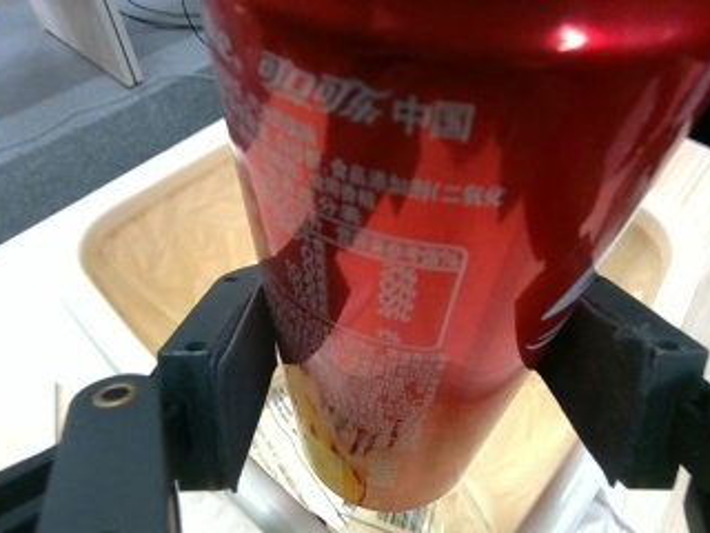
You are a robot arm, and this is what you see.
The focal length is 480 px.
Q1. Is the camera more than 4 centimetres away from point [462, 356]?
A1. yep

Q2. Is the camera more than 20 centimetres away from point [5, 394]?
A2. yep

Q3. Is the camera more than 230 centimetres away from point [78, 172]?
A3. nope

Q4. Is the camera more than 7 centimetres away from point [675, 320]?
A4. yep

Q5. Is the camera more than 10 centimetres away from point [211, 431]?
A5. nope

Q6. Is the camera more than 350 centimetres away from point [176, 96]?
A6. nope

